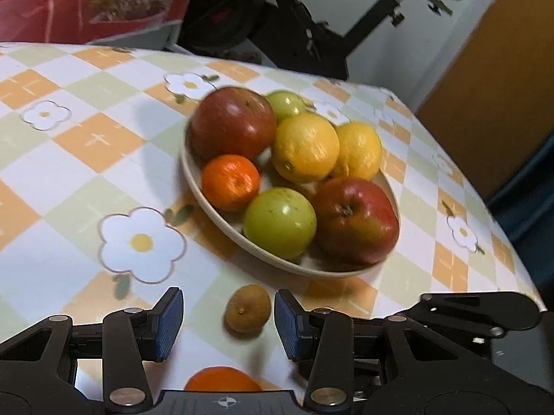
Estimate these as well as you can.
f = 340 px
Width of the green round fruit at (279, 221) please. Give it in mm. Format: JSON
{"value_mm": 45}
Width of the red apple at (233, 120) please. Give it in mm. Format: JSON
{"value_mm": 65}
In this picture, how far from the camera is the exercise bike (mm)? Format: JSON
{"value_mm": 1131}
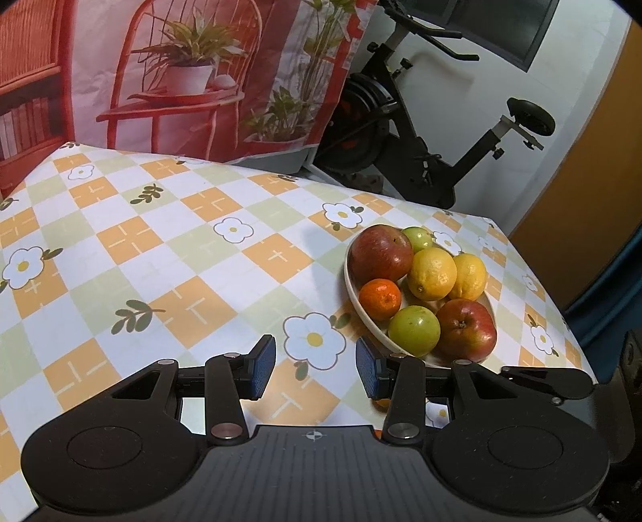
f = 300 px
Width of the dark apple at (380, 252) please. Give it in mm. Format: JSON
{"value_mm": 66}
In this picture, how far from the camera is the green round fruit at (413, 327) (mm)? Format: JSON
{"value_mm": 240}
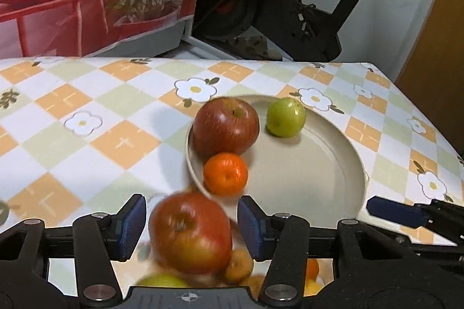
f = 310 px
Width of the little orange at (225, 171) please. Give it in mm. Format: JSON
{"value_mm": 40}
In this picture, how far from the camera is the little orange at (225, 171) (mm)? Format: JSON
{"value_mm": 264}
